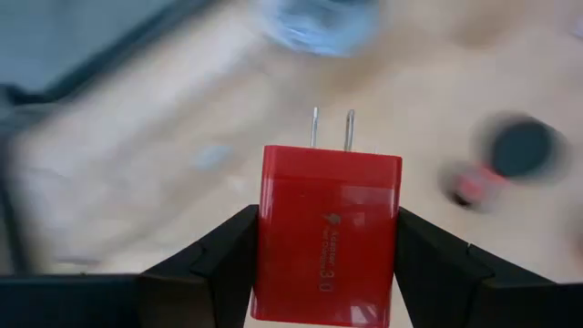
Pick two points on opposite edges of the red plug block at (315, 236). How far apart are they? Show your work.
Physical size ~ 4.3 cm
Edges: (258, 231), (394, 243)
Apparent size = sqrt((394 - 258)**2 + (243 - 231)**2) = 137 px
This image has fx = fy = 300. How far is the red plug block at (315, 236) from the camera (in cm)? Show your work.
Depth = focal length * physical size / apparent size = 300 * 4.3 / 137 = 9.4 cm
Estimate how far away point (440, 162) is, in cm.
29.8
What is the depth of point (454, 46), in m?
0.338
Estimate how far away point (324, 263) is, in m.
0.092
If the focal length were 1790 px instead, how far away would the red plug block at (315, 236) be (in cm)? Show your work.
Depth = focal length * physical size / apparent size = 1790 * 4.3 / 137 = 56.2 cm
